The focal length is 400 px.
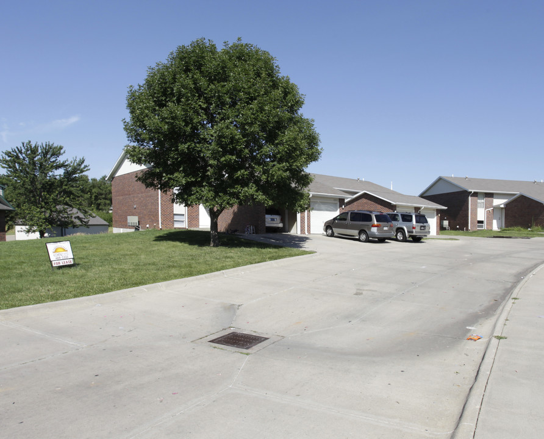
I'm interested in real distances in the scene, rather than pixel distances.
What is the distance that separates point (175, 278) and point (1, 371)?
5434 millimetres

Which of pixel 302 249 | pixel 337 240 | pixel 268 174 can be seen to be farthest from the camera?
pixel 337 240

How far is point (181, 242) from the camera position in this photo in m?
17.2

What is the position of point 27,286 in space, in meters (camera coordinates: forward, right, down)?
(8.68, -5.34, 1.46)

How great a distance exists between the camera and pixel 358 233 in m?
22.7

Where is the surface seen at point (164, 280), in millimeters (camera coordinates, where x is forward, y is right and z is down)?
(9859, -2674, 1507)

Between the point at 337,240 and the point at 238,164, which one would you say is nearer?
the point at 238,164

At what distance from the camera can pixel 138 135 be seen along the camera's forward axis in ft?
50.2

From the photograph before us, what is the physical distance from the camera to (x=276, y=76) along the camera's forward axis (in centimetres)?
1608

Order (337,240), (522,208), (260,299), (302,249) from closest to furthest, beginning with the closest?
1. (260,299)
2. (302,249)
3. (337,240)
4. (522,208)

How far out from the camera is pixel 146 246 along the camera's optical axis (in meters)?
16.2

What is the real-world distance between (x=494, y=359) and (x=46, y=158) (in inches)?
1193

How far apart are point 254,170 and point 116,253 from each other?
5.69 metres

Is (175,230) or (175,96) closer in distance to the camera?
(175,96)

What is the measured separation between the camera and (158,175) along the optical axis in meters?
16.0

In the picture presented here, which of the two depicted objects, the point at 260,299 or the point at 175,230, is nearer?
the point at 260,299

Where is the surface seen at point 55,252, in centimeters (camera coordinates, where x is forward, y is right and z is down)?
(1059, -577, 89)

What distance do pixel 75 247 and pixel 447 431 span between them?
15.1 meters

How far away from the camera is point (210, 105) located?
47.8 feet

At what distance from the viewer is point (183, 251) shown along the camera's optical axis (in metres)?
14.8

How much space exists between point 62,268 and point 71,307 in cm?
368

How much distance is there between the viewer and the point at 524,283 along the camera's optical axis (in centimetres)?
1066

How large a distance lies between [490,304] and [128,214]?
88.6ft
